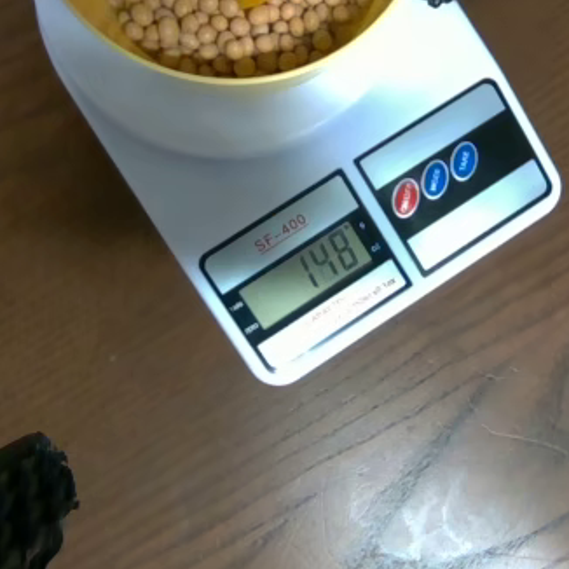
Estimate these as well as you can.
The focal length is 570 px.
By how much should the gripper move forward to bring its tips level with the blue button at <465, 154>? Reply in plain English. Along the tool axis, the blue button at <465, 154> sits beyond the tool tip by 15.8 centimetres.
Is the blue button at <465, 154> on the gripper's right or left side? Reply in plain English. Relative to the gripper, the blue button at <465, 154> is on the right.
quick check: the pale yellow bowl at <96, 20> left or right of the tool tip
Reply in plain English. The pale yellow bowl at <96, 20> is positioned to the gripper's left.
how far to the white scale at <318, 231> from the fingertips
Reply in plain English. The separation between the fingertips and the white scale at <318, 231> measures 13.8 centimetres.
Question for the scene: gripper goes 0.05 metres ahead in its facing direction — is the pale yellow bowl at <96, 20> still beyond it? yes
